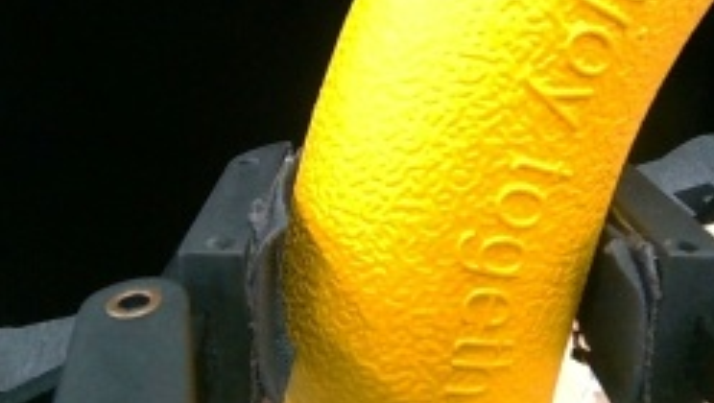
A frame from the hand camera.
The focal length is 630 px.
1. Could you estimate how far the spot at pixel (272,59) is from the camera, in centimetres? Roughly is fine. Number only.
108
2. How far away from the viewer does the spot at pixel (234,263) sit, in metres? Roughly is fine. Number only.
0.07
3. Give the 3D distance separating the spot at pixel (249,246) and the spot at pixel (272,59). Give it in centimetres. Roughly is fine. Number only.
104
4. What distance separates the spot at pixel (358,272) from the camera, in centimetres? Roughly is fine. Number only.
8
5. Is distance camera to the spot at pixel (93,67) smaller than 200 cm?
Yes.
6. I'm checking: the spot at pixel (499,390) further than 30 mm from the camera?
Yes.
